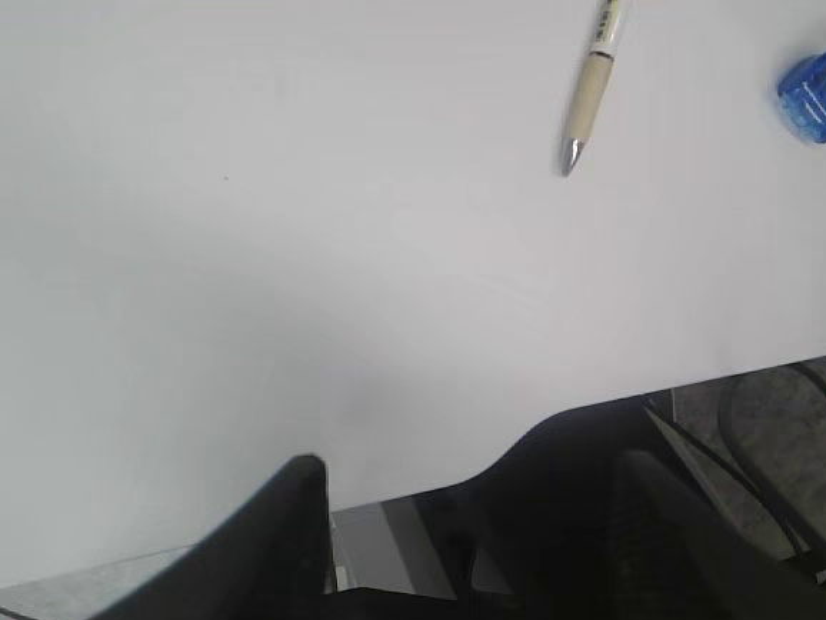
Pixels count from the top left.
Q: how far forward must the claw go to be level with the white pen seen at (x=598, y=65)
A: 23.4 centimeters
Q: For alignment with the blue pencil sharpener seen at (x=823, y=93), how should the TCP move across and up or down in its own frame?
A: right by 16.9 centimeters, up by 5.2 centimeters
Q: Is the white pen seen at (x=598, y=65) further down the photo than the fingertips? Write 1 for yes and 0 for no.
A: 0
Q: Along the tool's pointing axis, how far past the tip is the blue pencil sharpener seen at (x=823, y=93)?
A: 25.2 centimeters
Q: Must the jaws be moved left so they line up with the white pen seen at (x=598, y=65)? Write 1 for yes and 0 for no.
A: 0
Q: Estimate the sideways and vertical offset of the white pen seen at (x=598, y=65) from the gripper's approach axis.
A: right by 5.9 centimeters, up by 6.6 centimeters
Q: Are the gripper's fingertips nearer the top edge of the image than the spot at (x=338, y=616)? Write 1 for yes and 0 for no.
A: 1
